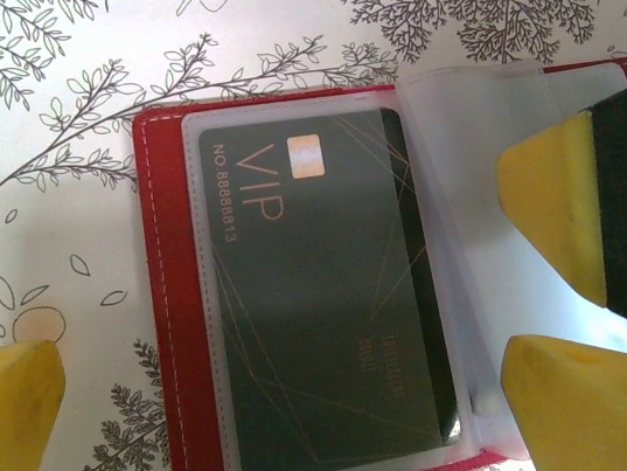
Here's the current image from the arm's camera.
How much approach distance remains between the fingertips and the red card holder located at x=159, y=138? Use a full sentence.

The axial distance from the jaws to the red card holder located at x=159, y=138 is 4.2 cm.

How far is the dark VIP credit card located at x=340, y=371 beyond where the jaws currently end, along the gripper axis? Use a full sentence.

Depth-wise, along the approach, the dark VIP credit card located at x=340, y=371 lies in front of the fingers by 1.1 cm.

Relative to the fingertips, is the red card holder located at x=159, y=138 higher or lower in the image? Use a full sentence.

The red card holder located at x=159, y=138 is higher in the image.

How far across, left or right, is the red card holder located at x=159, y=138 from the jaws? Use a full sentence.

The left/right displacement of the red card holder located at x=159, y=138 relative to the tool tip is 3.3 cm left.

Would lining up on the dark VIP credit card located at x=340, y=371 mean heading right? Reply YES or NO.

YES

